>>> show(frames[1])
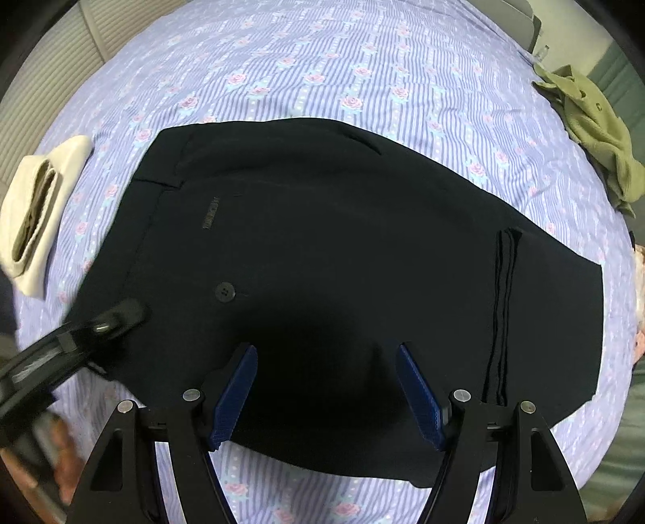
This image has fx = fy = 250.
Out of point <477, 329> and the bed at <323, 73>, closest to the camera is point <477, 329>.
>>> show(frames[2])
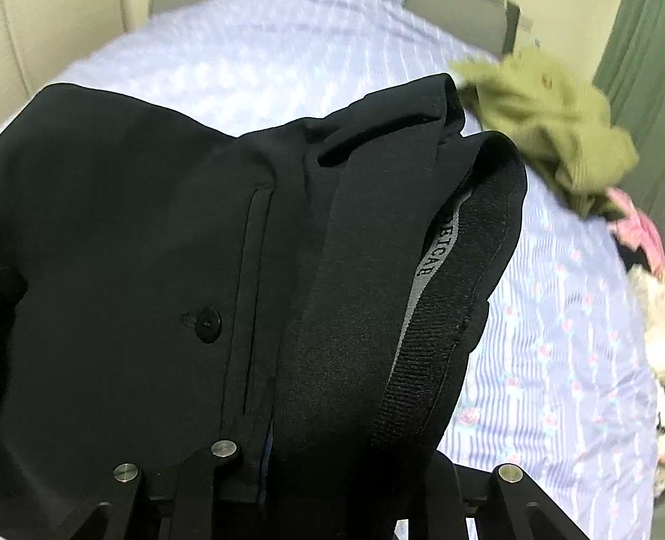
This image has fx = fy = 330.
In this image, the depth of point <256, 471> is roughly 0.07 m.
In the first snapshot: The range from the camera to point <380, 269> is 0.17 m.
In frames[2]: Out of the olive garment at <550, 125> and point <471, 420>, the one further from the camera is the olive garment at <550, 125>.
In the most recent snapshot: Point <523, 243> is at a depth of 0.42 m.
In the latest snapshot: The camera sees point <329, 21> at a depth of 0.91 m.
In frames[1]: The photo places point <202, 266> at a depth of 0.17 m.
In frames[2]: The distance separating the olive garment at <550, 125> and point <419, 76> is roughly 0.44 m.
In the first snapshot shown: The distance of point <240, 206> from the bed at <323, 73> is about 0.21 m.
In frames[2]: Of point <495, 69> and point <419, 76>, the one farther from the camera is point <419, 76>.
